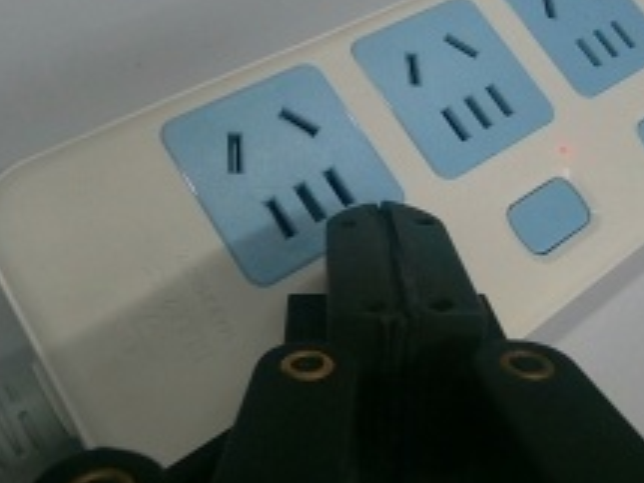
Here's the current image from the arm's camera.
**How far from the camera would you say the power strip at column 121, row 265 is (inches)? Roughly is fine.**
4 in

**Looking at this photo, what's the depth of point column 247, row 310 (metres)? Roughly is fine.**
0.11 m

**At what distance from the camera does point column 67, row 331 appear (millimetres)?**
100 mm

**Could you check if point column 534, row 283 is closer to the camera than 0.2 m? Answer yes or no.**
Yes

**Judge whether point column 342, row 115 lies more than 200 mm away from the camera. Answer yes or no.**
No

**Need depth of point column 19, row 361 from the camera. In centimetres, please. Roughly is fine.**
13 cm

